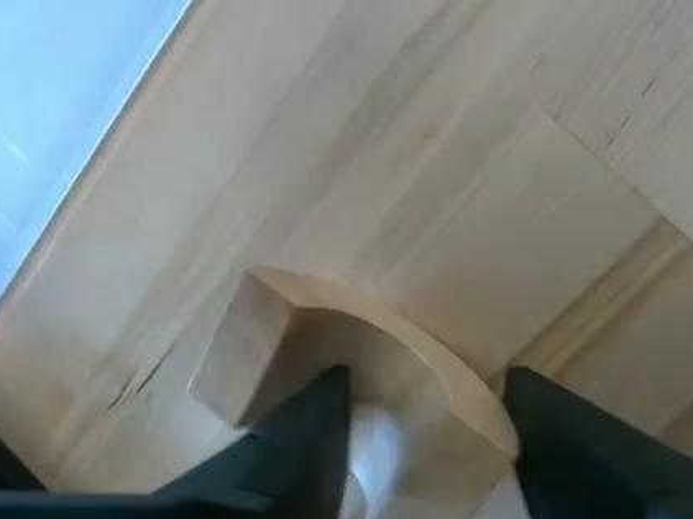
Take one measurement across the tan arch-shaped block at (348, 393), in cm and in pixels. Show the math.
True size: about 5.7 cm
Endpoints: (230, 302), (483, 498)
Size in pixels = sqrt((483 - 230)^2 + (498 - 302)^2) = 320 px
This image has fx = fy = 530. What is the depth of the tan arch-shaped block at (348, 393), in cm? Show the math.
Depth = focal length * true size / size in pixels = 530 * 5.7 / 320 = 9.4 cm
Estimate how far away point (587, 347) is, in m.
0.11
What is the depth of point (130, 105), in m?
0.13
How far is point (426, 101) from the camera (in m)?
0.11
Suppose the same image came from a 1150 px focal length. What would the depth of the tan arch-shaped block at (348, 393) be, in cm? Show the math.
Depth = focal length * true size / size in pixels = 1150 * 5.7 / 320 = 20.5 cm
